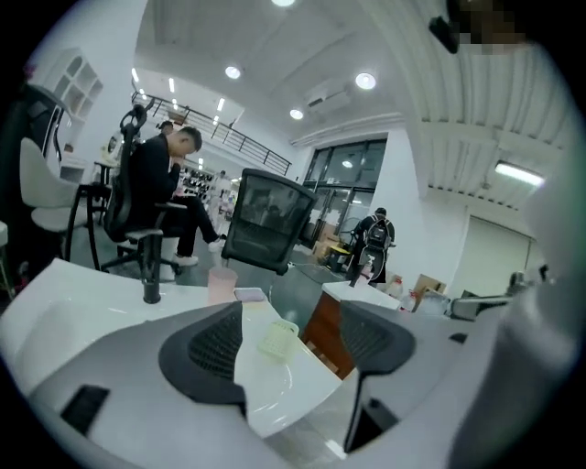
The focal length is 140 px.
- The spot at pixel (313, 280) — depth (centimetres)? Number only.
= 219.6
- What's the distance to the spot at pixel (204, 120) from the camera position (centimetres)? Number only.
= 408.4
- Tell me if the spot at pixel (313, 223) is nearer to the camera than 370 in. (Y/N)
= Y
